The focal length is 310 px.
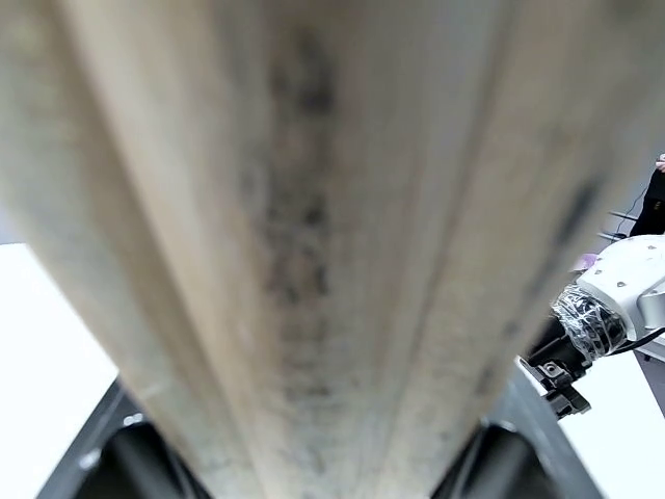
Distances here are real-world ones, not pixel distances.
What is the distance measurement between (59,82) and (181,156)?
16 mm

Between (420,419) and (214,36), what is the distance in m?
0.063

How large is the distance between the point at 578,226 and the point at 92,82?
64mm

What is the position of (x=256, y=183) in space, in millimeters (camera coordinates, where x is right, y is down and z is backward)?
(-10, -10, -39)

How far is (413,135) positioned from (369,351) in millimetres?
30

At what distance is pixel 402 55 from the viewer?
0.035 m

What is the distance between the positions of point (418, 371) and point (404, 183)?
0.030 m

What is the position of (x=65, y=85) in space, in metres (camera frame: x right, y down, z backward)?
(-0.032, -0.022, -0.037)

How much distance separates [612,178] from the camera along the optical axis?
0.132 feet

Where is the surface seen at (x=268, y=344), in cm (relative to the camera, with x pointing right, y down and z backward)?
(-1.0, 1.2, -4.7)

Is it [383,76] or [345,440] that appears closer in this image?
[383,76]

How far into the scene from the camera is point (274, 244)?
4.1 cm

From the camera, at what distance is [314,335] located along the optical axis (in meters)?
0.046

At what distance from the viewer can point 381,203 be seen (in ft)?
0.128

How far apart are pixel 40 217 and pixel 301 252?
0.034 meters

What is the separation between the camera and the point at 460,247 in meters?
0.042

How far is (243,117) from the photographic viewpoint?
0.122 feet

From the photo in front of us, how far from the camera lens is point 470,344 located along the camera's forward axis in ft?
0.158

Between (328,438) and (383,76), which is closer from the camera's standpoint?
(383,76)

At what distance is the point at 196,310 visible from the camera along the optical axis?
0.155 feet
